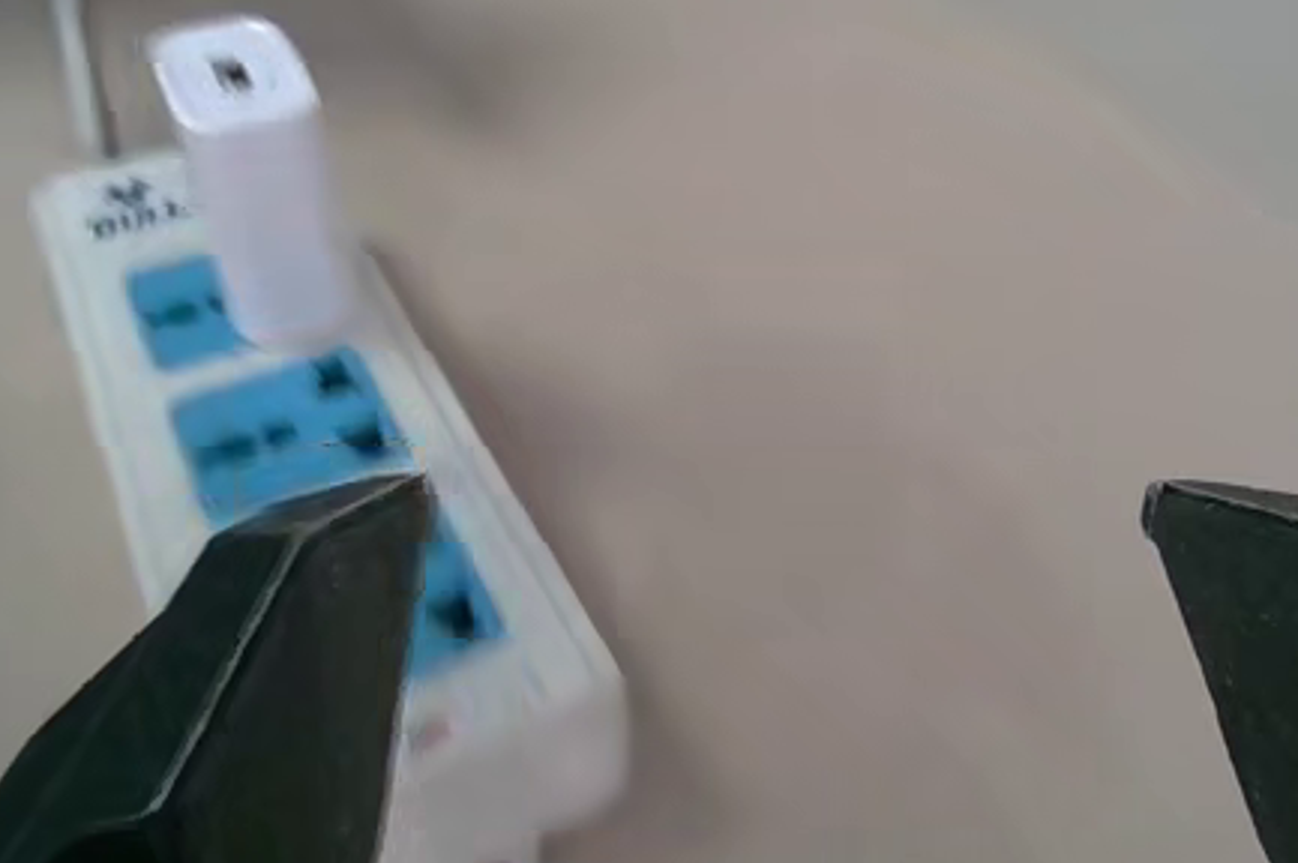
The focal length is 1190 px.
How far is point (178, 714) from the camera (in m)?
0.062
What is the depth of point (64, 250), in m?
0.238
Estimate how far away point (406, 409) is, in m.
0.211
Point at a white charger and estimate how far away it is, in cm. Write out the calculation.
Position in the image: (238, 85)
Edge pixels: (216, 18), (315, 345)
Size in the image = √((315 − 216)² + (345 − 18)²) = 342 px
True size ≈ 6.1 cm
Depth = focal length × true size / size in the image = 1190 × 6.1 / 342 = 21.2 cm
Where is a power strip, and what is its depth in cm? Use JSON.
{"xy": [217, 427], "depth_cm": 20.5}
